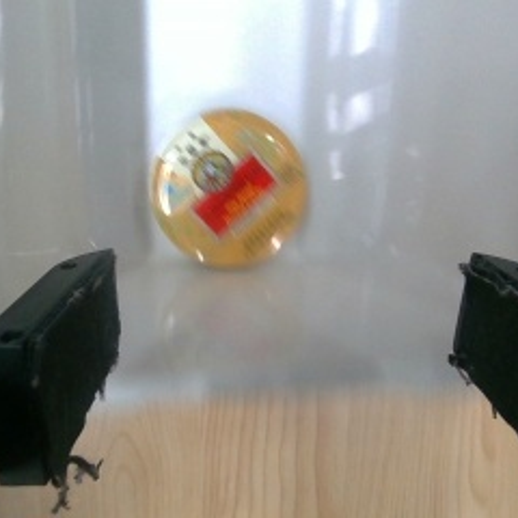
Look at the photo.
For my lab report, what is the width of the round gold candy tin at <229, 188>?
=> Roughly 68 mm
